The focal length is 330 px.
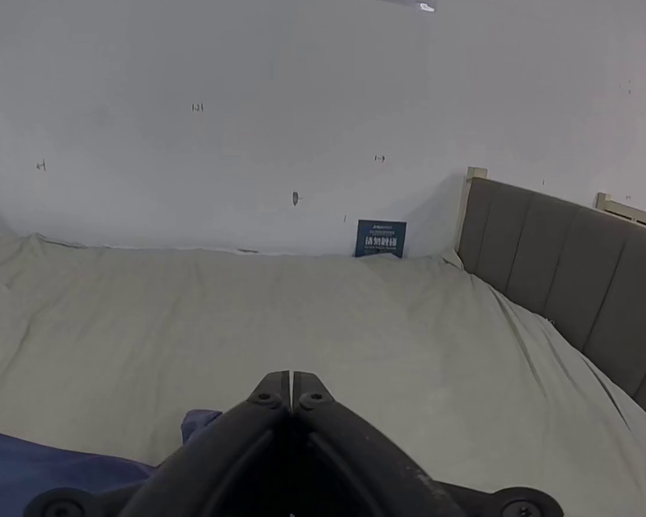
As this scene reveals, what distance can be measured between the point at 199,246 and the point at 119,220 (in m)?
0.314

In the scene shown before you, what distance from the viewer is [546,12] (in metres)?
0.938

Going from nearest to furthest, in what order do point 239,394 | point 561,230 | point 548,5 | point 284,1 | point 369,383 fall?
point 239,394 → point 369,383 → point 561,230 → point 284,1 → point 548,5

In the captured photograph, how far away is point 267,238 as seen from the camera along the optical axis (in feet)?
3.691

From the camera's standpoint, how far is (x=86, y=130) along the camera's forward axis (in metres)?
0.910

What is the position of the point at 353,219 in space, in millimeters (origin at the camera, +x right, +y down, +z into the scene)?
(106, -133, 1143)

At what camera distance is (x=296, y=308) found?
2.386 feet

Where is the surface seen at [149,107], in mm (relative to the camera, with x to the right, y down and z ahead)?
(-573, -495, 922)

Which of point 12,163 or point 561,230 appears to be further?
point 12,163

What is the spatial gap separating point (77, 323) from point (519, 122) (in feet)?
5.020

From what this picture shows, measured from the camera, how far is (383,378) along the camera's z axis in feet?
1.708

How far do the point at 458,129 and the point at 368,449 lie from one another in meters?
1.228

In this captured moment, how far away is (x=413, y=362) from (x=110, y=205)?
3.540ft

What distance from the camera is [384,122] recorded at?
3.422ft

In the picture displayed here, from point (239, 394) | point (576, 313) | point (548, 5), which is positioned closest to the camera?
point (239, 394)

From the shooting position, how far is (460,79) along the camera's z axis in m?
1.018

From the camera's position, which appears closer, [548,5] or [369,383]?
[369,383]

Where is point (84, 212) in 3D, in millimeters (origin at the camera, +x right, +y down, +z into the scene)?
(-871, -156, 1003)

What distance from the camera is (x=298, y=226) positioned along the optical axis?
112.6 cm

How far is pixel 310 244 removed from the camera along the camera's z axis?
115.3 cm

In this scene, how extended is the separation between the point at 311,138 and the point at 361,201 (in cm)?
27.3

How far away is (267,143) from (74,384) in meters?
0.872
